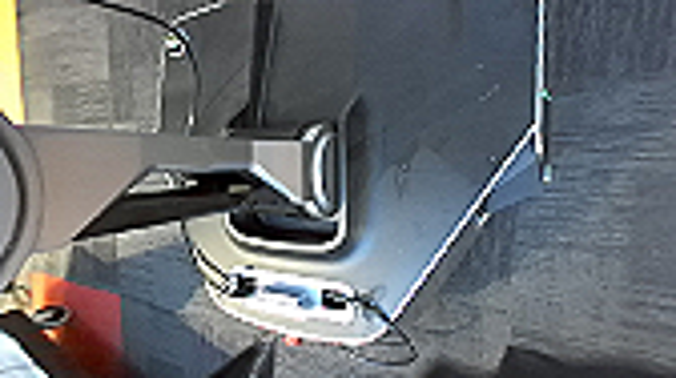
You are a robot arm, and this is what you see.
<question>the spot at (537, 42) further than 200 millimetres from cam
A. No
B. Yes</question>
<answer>B</answer>
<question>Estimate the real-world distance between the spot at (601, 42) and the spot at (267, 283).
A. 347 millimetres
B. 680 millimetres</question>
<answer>B</answer>
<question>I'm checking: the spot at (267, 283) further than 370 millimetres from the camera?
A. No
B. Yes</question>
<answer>B</answer>
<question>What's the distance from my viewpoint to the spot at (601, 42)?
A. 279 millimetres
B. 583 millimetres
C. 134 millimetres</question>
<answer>B</answer>
